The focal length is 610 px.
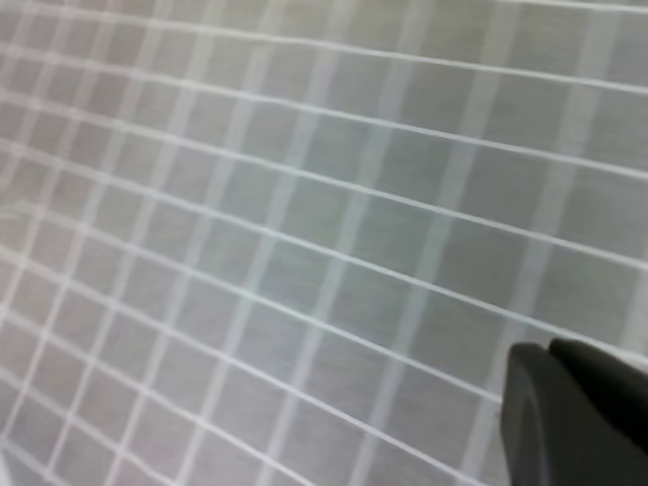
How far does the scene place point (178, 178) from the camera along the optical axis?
39.2 cm

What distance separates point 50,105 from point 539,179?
1.156 feet

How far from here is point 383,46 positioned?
1.137 ft

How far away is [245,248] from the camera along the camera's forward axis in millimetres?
359

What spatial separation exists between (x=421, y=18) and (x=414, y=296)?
15.3 centimetres

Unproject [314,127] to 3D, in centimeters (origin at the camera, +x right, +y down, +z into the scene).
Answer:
(0.1, -7.7, 35.6)

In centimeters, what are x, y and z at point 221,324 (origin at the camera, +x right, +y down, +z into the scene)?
(-5.3, 3.7, 35.6)

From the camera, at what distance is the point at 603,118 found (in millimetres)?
288

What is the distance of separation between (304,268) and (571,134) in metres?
0.150

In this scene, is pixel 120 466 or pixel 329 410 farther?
pixel 120 466

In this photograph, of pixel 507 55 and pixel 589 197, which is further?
pixel 507 55

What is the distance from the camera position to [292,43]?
0.374 m

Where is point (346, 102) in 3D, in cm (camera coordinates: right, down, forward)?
(1.9, -8.9, 35.0)

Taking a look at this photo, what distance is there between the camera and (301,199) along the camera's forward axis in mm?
350

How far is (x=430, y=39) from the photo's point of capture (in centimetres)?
33.5

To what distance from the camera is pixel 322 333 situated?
0.328 meters

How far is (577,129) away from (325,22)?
16.0 cm

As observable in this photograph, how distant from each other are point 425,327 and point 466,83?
12.8cm

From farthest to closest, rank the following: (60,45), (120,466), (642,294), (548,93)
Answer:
(60,45), (120,466), (548,93), (642,294)

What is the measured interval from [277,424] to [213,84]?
8.49 inches

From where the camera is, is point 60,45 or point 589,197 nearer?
point 589,197

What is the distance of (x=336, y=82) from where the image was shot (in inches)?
13.99

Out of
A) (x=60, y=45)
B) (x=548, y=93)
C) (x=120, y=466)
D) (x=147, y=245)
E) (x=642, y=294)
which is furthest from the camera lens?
(x=60, y=45)
